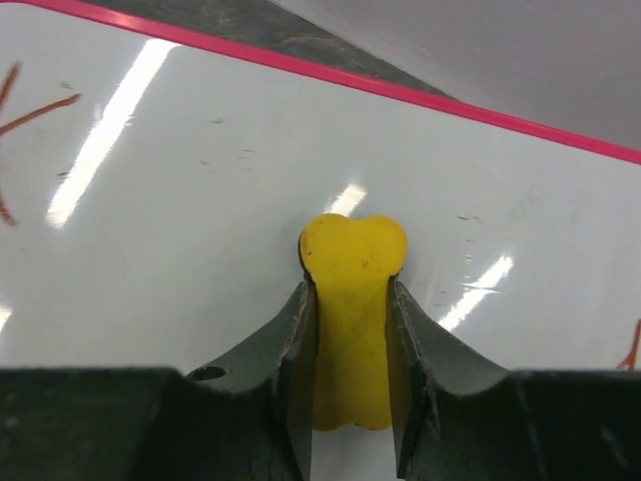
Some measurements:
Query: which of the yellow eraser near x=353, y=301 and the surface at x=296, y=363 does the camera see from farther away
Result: yellow eraser near x=353, y=301
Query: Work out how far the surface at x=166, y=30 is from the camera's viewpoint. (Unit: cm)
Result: 16.8
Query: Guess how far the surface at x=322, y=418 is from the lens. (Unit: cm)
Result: 13.5
